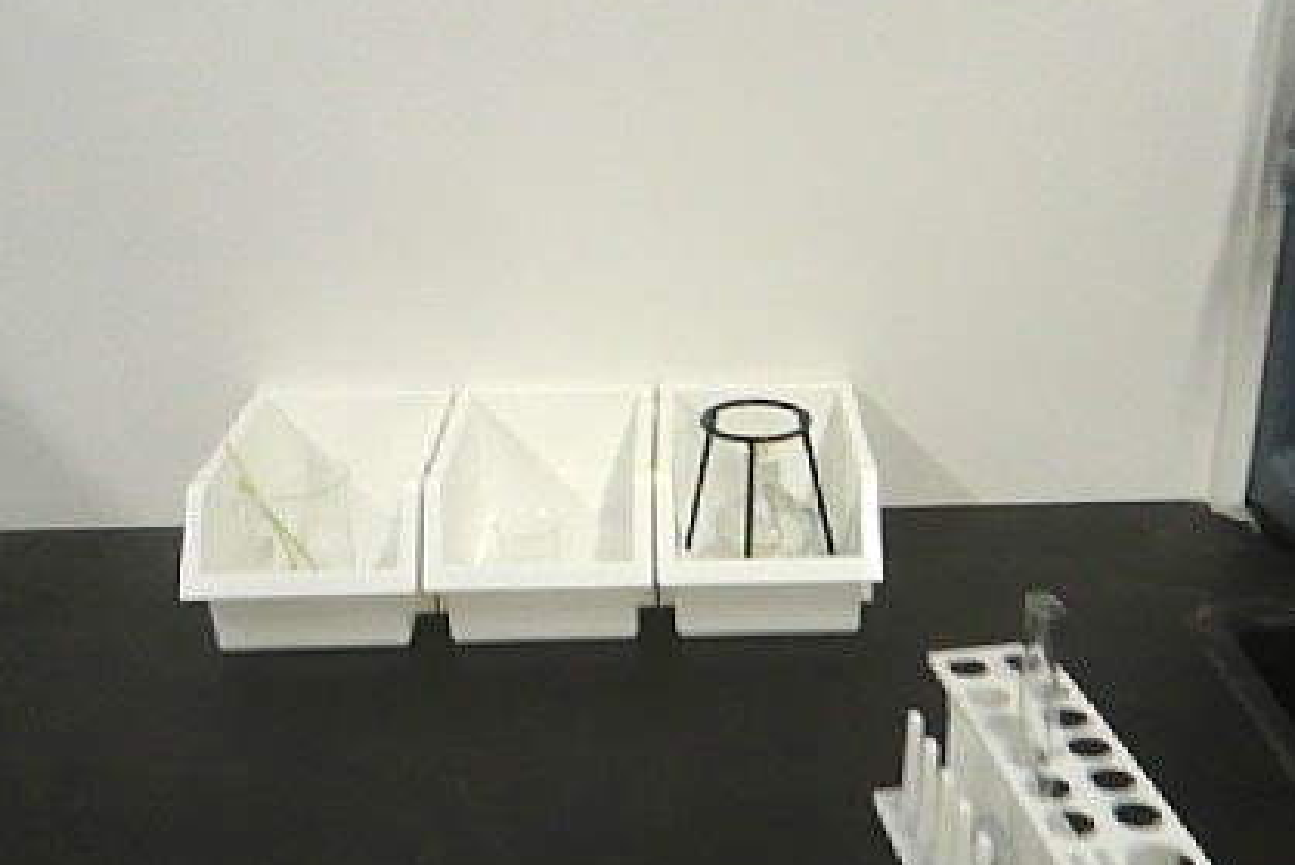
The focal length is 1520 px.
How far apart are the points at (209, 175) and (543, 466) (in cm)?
33.8
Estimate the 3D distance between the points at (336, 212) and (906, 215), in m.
0.440
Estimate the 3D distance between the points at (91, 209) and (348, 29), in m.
0.247
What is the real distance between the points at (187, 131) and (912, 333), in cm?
57.9
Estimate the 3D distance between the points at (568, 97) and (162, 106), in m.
0.305
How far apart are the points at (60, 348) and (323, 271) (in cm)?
22.7
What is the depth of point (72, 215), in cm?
117.0
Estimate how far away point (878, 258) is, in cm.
121.2
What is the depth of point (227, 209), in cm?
117.8
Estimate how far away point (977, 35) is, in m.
1.151
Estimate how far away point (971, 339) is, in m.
1.237
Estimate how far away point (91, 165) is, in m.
1.156
